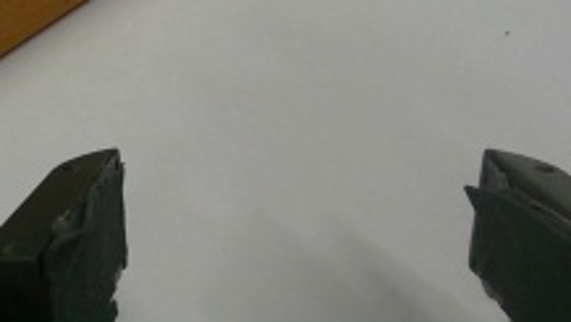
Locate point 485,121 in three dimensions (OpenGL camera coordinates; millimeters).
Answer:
(52, 10, -152)

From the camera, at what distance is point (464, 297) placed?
0.128m

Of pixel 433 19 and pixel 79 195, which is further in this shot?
pixel 433 19

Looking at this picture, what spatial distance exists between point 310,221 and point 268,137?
0.085 ft

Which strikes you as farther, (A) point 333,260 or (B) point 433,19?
(B) point 433,19

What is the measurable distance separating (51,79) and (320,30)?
7.9 centimetres

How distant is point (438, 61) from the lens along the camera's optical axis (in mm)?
162

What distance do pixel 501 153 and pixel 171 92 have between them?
3.62 inches

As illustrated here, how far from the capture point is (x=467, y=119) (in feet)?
0.499

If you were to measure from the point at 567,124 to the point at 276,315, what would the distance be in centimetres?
9.1

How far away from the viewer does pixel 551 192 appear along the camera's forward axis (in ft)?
0.267

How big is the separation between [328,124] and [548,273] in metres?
0.081

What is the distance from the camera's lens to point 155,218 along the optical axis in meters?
0.135

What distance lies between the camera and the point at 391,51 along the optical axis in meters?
0.164

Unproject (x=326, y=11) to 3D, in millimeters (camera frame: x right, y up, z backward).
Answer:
(12, 45, -171)

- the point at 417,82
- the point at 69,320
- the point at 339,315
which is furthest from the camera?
the point at 417,82

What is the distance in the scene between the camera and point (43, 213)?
0.073 m

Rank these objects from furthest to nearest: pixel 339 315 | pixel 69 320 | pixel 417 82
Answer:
pixel 417 82 > pixel 339 315 > pixel 69 320

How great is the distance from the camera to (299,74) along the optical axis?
159mm

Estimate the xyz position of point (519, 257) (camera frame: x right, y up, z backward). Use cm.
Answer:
(3.3, -1.4, -8.4)

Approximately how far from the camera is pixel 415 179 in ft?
0.467

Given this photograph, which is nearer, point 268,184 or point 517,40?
point 268,184
